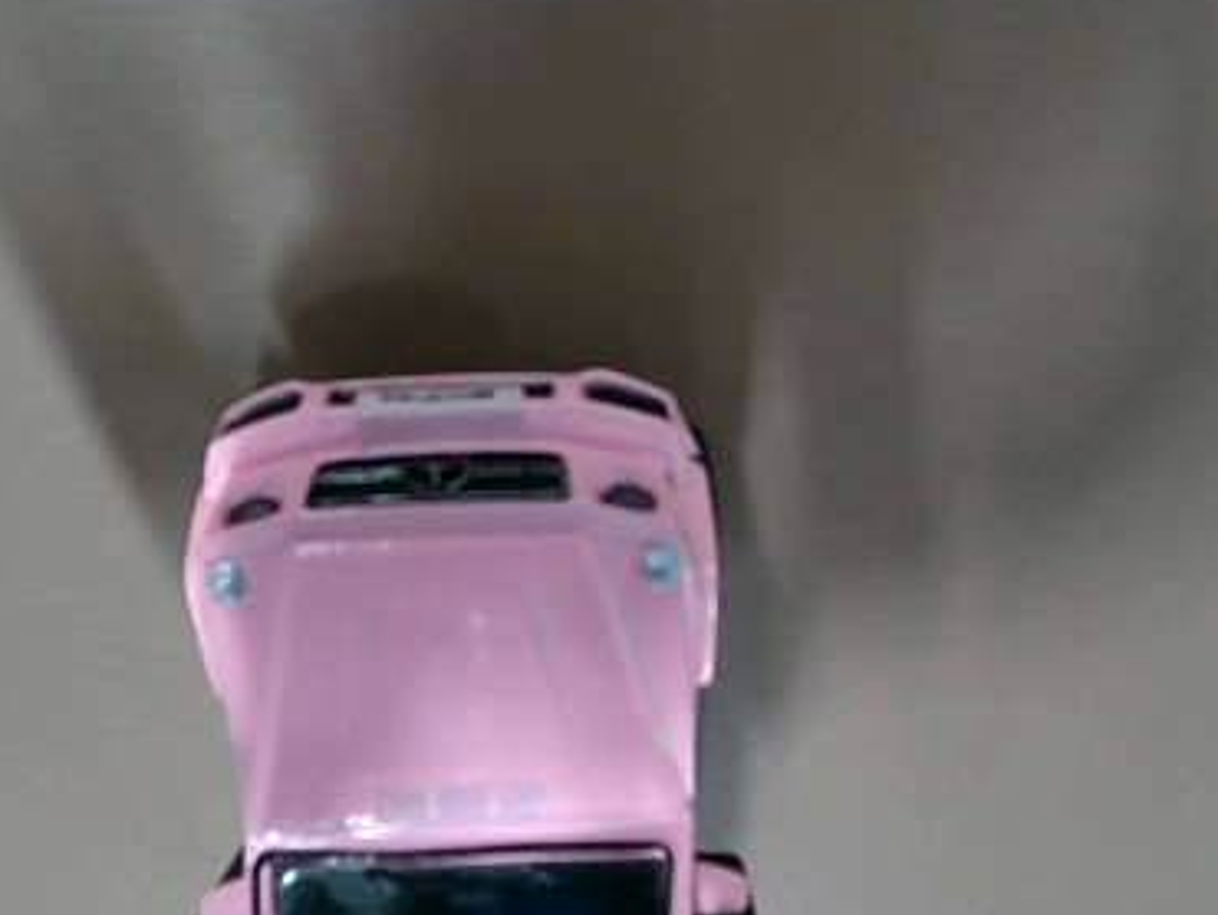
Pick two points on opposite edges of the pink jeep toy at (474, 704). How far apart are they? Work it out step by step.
Real span: about 4.5 cm
Endpoints: (227, 715), (694, 696)
Span in the image = sqrt((694 - 227)^2 + (715 - 696)^2) = 467 px
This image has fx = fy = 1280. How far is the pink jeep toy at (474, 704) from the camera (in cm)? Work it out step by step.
Distance from the camera = focal length * real span / span in the image = 1280 * 4.5 / 467 = 12.3 cm
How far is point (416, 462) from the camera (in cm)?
12.2
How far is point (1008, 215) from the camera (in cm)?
12.7
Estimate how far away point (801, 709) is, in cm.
17.3
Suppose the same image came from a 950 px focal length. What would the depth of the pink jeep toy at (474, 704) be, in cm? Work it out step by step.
Distance from the camera = focal length * real span / span in the image = 950 * 4.5 / 467 = 9.2 cm
